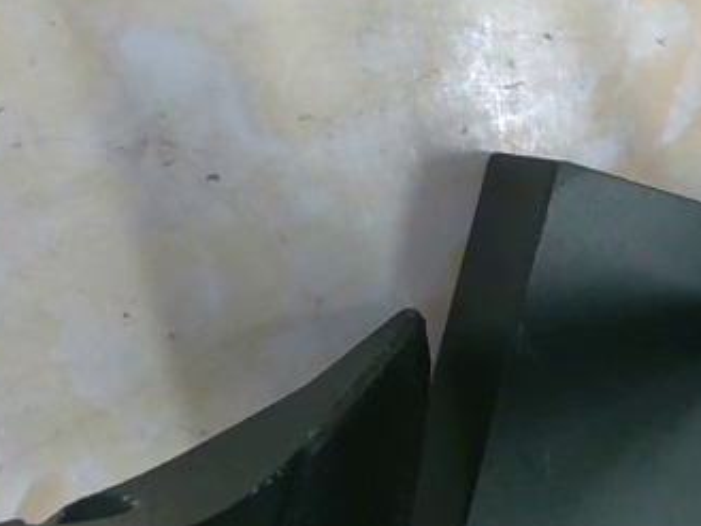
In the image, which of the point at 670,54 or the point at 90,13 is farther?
the point at 670,54

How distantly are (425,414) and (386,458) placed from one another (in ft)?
0.085

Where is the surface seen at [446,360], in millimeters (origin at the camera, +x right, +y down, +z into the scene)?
(16, 16, 153)

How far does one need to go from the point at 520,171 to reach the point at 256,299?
45 mm

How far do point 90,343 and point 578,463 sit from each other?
0.240 feet

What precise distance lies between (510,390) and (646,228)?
32 millimetres

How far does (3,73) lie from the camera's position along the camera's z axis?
0.136 meters

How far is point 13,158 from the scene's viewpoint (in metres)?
0.138

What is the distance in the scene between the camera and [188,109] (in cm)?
14.2

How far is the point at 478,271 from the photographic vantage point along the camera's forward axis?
0.150 metres

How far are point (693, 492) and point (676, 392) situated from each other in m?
0.018

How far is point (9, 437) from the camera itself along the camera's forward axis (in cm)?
14.4

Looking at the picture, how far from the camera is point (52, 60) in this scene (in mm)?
137

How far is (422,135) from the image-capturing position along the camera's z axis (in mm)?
152

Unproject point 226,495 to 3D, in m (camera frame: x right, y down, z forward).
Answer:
(-0.010, 0.019, 0.082)

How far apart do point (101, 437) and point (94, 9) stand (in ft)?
0.200

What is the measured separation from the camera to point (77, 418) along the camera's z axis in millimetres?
146

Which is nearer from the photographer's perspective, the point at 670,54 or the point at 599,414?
the point at 599,414

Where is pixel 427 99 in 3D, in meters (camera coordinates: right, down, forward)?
(0.013, -0.027, 0.151)

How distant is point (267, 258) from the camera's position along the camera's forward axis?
14.9 centimetres
